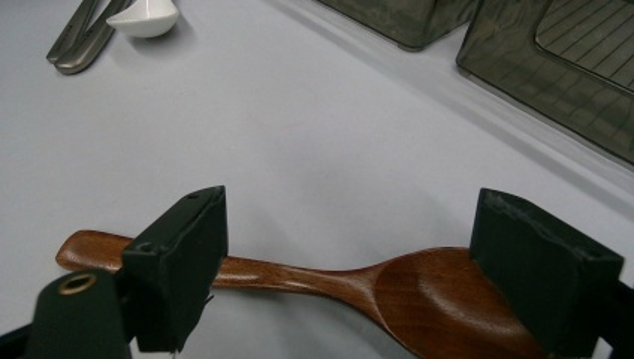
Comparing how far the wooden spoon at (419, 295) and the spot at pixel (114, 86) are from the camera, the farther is the spot at pixel (114, 86).
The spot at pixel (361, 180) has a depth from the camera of 15.1 centimeters.
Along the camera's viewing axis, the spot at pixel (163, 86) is 19.2 centimeters out.
